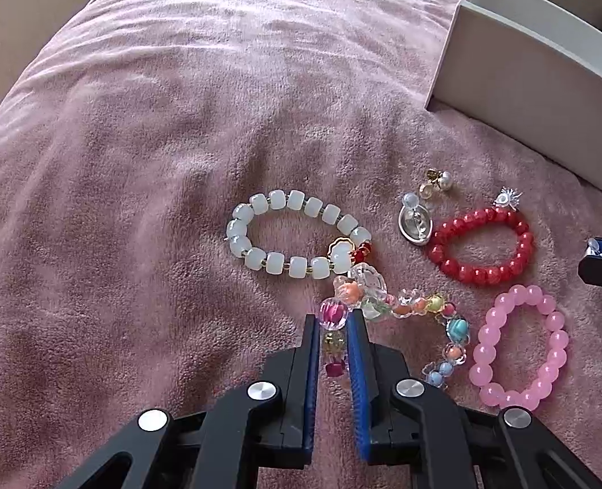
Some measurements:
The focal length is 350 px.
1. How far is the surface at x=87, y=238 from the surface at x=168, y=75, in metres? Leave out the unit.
0.141
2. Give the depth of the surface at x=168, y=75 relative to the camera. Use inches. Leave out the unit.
8.9
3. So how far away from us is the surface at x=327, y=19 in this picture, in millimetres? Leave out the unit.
306
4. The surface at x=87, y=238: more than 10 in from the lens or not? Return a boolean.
false
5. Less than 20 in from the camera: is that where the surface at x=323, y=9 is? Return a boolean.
true
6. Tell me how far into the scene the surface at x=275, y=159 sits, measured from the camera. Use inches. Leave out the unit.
7.9
